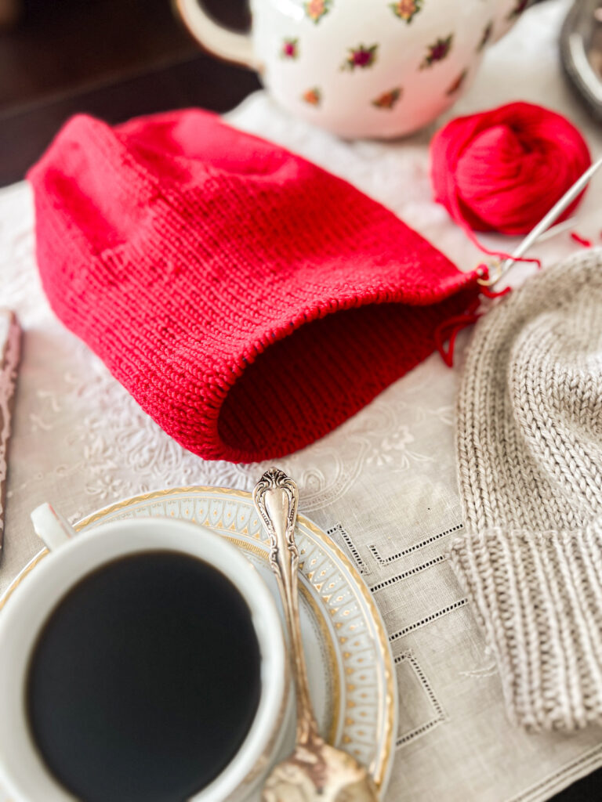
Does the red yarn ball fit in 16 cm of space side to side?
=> yes
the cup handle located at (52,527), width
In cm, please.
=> 1.1
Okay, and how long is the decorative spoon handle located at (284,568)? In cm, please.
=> 10.4
